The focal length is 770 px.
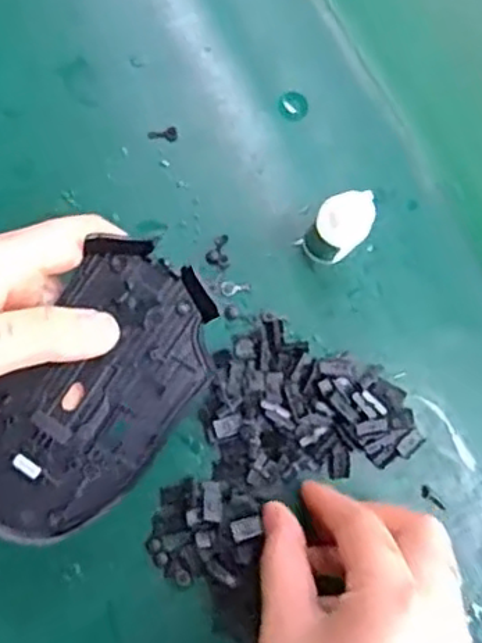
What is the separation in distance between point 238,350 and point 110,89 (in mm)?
143

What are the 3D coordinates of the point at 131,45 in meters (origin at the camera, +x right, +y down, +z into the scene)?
(-0.055, -0.139, 0.372)

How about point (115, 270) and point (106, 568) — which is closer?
point (115, 270)

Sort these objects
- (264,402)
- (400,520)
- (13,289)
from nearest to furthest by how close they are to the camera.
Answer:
(13,289), (400,520), (264,402)

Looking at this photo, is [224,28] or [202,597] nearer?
[202,597]

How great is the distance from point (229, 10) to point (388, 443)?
8.80 inches

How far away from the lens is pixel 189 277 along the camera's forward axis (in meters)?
0.295

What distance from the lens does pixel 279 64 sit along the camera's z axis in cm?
38.0

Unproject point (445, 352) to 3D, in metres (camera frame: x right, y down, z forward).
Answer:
(0.092, 0.012, 0.368)

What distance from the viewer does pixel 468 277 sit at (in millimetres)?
376

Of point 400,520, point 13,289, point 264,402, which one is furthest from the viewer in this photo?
point 264,402

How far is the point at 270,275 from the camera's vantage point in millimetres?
364

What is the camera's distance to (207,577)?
34.4 cm

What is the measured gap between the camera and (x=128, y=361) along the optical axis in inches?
11.81

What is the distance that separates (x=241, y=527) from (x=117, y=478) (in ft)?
0.231

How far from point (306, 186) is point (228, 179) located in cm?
3.7

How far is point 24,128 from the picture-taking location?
36.8 cm

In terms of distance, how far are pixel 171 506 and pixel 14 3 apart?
0.846 feet

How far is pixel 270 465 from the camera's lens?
1.145 feet

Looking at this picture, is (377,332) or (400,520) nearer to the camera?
(400,520)

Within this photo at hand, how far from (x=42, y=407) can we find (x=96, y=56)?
0.601 ft

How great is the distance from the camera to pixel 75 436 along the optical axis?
0.966ft

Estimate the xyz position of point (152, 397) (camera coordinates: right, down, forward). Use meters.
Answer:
(-0.035, 0.028, 0.302)
